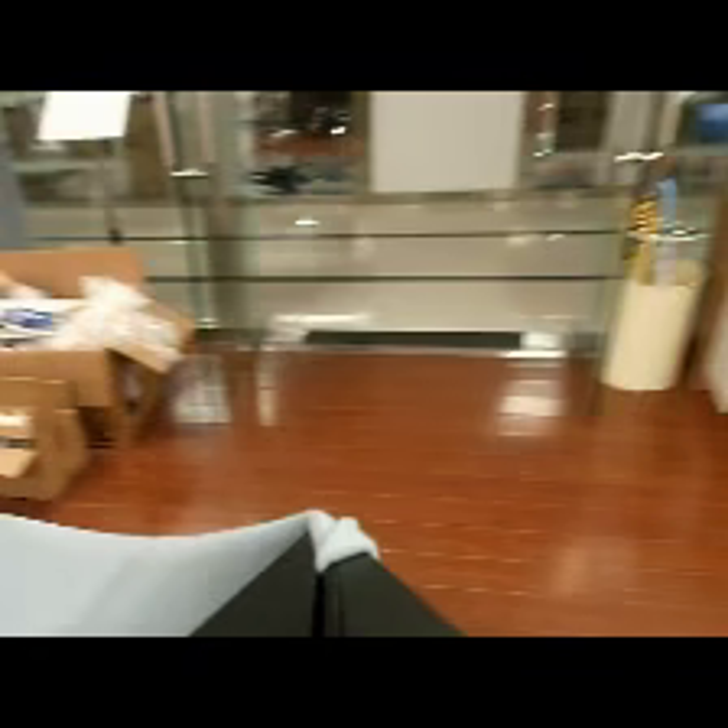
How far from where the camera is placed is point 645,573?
0.927m

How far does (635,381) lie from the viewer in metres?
1.276

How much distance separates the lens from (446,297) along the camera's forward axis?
1.466 m

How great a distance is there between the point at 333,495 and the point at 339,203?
0.602 metres

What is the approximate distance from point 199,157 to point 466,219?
51.0 centimetres

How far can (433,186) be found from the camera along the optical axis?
1363 millimetres

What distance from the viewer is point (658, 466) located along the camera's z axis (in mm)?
1102

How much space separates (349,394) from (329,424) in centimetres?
9.6

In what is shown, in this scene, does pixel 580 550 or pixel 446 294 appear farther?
pixel 446 294

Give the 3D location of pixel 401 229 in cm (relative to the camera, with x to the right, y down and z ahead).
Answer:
(16.2, -33.3, 141.1)

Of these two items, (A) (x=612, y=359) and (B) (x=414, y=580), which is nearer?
(B) (x=414, y=580)

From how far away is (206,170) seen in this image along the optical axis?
140.6 cm

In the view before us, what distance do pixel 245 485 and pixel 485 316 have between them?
64.1cm

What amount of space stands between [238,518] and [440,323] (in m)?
0.656

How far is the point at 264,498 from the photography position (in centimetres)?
109.3

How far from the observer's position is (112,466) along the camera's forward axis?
46.59 inches

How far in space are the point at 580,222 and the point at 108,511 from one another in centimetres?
94.9

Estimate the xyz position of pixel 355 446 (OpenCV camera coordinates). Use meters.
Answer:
(0.063, 0.068, 1.187)

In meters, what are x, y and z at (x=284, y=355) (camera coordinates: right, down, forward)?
(-0.062, -0.095, 1.454)

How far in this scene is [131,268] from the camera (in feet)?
4.552

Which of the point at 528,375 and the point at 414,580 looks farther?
the point at 528,375
